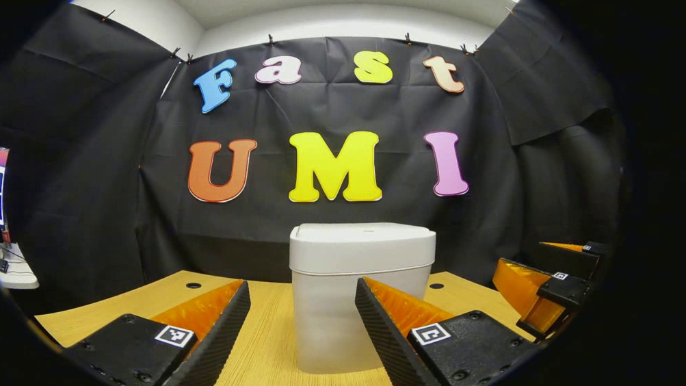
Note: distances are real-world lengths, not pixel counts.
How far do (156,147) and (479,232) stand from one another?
4.605 ft

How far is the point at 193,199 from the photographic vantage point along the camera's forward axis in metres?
0.711

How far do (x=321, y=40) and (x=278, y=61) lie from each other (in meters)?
0.273

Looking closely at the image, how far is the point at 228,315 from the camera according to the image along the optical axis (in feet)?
0.288

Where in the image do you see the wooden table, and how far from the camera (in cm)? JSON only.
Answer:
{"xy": [274, 351], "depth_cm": 29.4}

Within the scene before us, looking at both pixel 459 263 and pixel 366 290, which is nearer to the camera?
pixel 366 290

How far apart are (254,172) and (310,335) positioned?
68.3 cm

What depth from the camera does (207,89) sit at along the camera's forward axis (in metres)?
0.775

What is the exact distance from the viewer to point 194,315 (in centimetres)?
7.7

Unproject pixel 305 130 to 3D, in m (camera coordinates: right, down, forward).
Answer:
(-0.140, -0.277, 0.809)

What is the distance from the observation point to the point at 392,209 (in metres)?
0.791

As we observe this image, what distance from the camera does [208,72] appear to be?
2.559ft

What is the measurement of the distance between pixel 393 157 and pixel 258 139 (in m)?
0.531

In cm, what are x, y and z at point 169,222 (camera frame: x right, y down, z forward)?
(-69.1, 13.9, 67.5)

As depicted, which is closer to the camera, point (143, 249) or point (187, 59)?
point (143, 249)

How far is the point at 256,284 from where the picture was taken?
25.97 inches

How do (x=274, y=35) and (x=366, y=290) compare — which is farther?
(x=274, y=35)

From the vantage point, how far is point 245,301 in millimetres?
121
